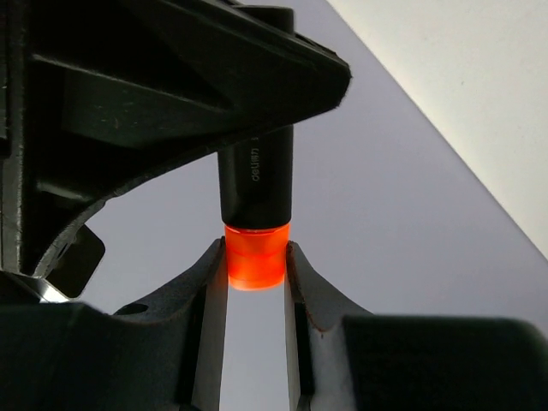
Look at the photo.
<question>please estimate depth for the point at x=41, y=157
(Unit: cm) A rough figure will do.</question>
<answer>9 centimeters</answer>
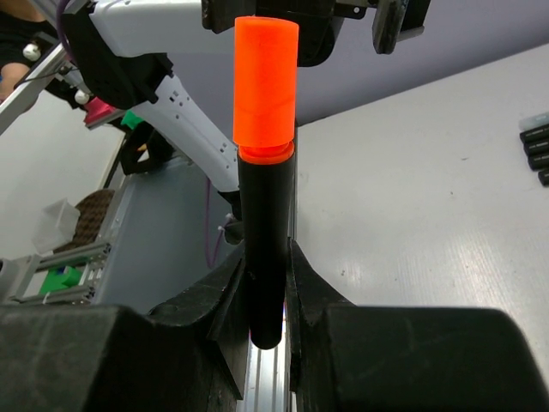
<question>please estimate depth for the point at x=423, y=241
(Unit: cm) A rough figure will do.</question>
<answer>52 centimeters</answer>
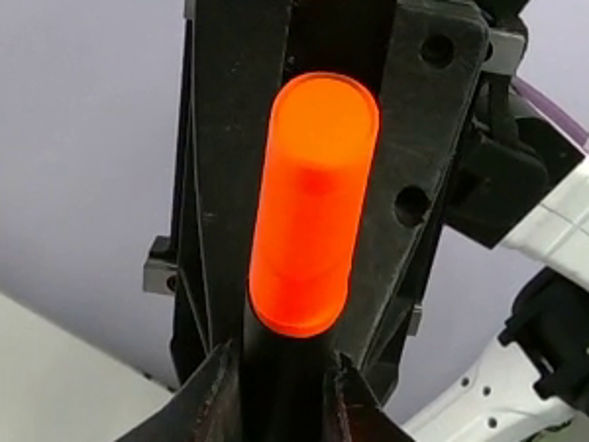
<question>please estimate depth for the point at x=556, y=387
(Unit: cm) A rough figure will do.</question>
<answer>49 centimeters</answer>
